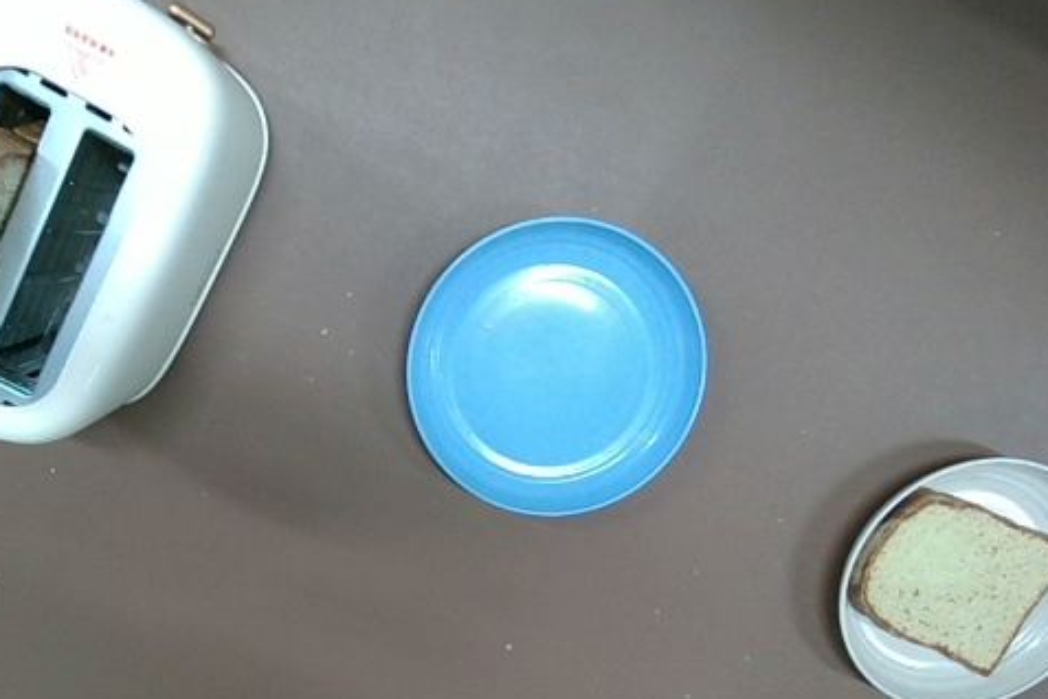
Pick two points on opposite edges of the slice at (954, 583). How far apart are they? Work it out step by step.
Real size: about 10.8 cm
Opposite edges: (927, 644), (988, 510)
Size in the image = sqrt((988 - 927)^2 + (644 - 510)^2) = 147 px
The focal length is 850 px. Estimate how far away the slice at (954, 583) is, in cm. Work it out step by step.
Depth = focal length * real size / size in the image = 850 * 10.8 / 147 = 62.4 cm
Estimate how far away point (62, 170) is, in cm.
39.4
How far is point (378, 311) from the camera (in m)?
0.57
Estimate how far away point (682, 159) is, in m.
0.55
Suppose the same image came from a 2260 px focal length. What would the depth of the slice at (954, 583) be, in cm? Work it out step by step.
Depth = focal length * real size / size in the image = 2260 * 10.8 / 147 = 166.0 cm
